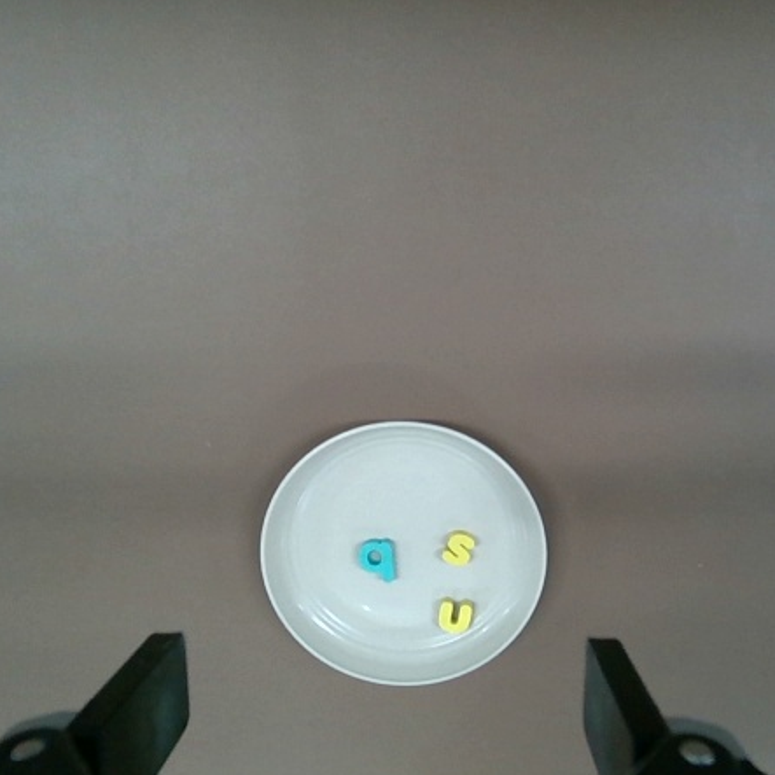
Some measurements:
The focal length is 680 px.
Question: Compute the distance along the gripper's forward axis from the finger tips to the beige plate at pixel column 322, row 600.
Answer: around 0.318 metres

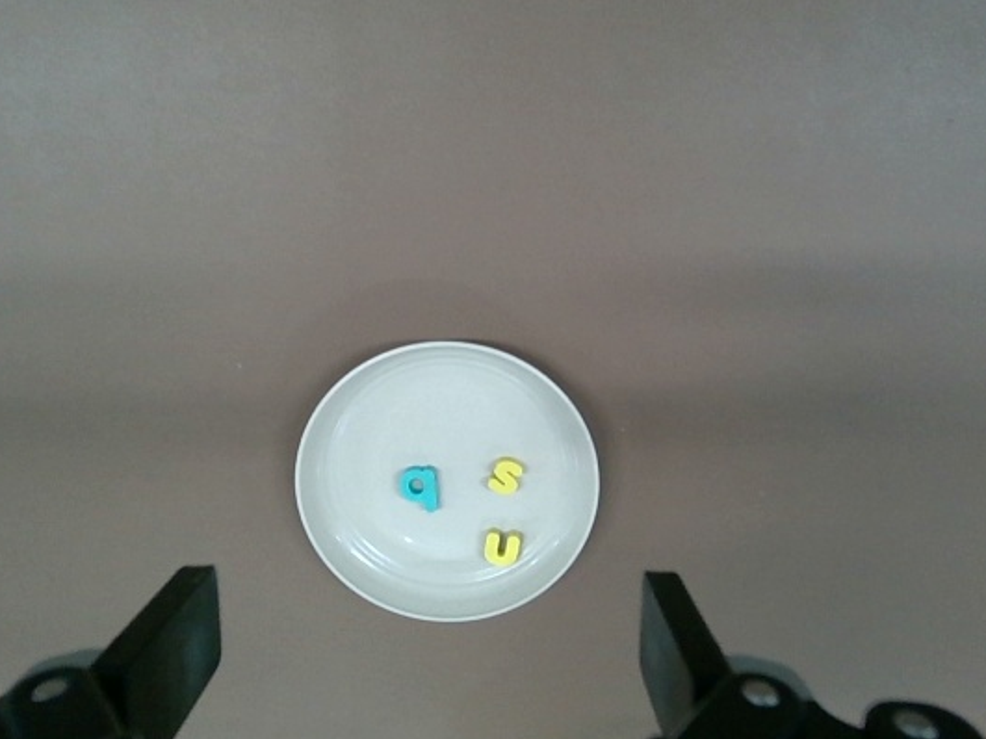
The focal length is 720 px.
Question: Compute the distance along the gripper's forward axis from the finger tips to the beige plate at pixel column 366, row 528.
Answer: around 0.319 metres

